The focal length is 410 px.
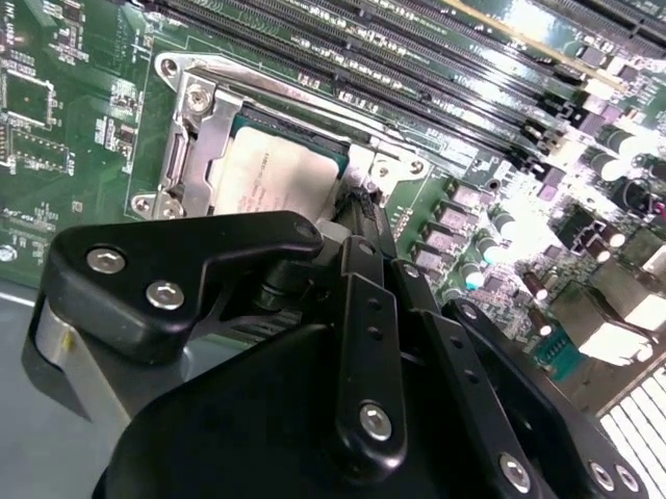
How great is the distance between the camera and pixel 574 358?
0.640 ft

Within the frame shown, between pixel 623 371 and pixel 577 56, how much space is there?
0.13 m

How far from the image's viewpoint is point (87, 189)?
16.4 cm

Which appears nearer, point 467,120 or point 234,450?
point 234,450

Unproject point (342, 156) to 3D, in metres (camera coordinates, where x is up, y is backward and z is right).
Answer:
(0.033, -0.152, 0.004)

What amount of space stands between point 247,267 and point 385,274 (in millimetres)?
47

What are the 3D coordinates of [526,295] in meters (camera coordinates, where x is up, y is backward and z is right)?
(-0.023, -0.189, 0.090)

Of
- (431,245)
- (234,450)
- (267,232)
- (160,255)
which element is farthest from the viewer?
(431,245)

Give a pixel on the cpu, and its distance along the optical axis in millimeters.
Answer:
(273,171), 151 millimeters

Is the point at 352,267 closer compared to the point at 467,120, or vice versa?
the point at 352,267

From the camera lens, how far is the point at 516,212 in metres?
0.17

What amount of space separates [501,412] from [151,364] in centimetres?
6.7

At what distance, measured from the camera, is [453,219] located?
163mm

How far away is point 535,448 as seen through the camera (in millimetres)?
93

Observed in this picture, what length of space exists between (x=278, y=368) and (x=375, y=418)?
0.067ft

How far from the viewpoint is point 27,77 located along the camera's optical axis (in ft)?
0.47

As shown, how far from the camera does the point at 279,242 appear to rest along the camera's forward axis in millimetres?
105

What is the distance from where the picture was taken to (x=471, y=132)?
14.9 centimetres
